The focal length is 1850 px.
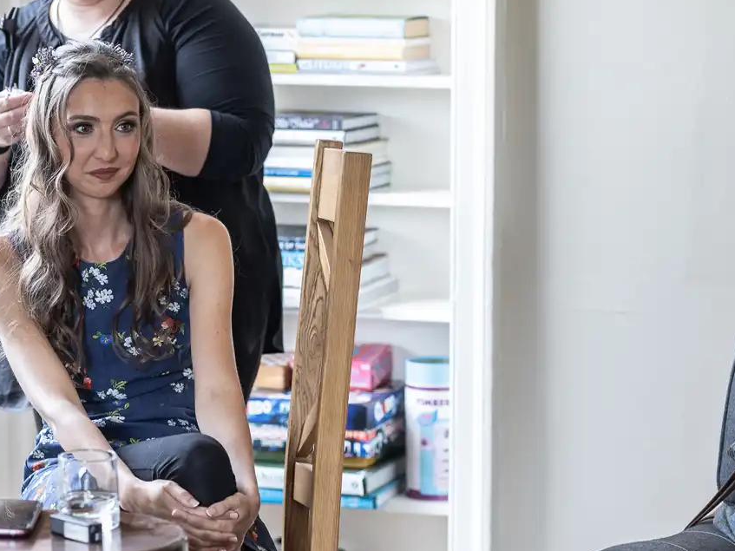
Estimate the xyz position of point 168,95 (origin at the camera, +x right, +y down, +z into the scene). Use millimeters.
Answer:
(-324, -294, 3036)

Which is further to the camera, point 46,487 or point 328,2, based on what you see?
point 328,2

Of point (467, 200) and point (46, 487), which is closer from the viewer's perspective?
point (46, 487)

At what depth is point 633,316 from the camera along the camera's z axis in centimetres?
348

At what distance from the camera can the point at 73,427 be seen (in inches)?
101

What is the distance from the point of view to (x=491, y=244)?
3462 mm

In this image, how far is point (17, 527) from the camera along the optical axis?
6.74ft

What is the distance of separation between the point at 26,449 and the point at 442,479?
850mm

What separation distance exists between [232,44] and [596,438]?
1079 millimetres

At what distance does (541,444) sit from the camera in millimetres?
3563

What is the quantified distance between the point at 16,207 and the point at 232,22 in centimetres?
56

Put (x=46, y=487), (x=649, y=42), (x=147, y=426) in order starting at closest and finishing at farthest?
(x=46, y=487) → (x=147, y=426) → (x=649, y=42)

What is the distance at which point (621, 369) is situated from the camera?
11.5 ft

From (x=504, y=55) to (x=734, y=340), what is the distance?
685mm

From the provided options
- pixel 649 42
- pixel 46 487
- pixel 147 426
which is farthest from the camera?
pixel 649 42

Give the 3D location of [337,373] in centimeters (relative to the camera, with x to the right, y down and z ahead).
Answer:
(-4, 13, 251)

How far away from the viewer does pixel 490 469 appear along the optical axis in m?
3.49

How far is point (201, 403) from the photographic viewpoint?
8.56 feet

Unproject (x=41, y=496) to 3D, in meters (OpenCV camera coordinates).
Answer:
(-0.39, 0.26, 2.20)

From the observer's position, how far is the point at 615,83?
3452mm

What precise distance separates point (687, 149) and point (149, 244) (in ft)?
4.00

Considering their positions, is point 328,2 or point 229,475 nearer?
point 229,475

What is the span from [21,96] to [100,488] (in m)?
0.87
